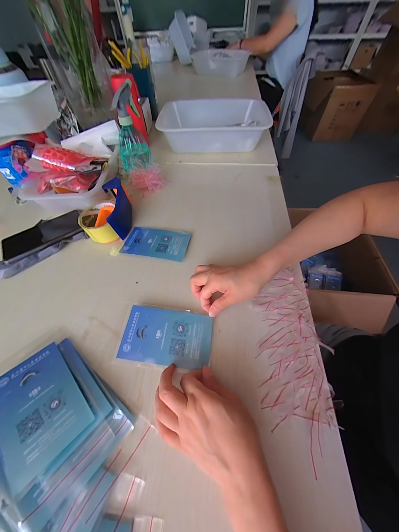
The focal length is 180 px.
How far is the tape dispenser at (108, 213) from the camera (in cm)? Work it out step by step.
Edges: (109, 179), (109, 242)
Real span ≈ 14.0 cm
Span in the image = 242 − 179 = 63 px
Depth = focal length × real span / span in the image = 180 × 14.0 / 63 = 40.0 cm
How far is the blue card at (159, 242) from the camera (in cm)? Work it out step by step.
Edges: (126, 238), (187, 247)
Real span ≈ 13.0 cm
Span in the image = √((187 − 126)² + (247 − 238)²) = 62 px
Depth = focal length × real span / span in the image = 180 × 13.0 / 62 = 37.7 cm
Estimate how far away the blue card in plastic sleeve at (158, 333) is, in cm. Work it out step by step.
Edges: (124, 331), (211, 344)
Real span ≈ 13.8 cm
Span in the image = √((211 − 124)² + (344 − 331)²) = 88 px
Depth = focal length × real span / span in the image = 180 × 13.8 / 88 = 28.2 cm
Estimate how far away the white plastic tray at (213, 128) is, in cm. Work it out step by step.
Edges: (155, 126), (272, 124)
Real span ≈ 38.0 cm
Span in the image = √((272 − 155)² + (126 − 124)²) = 117 px
Depth = focal length × real span / span in the image = 180 × 38.0 / 117 = 58.5 cm
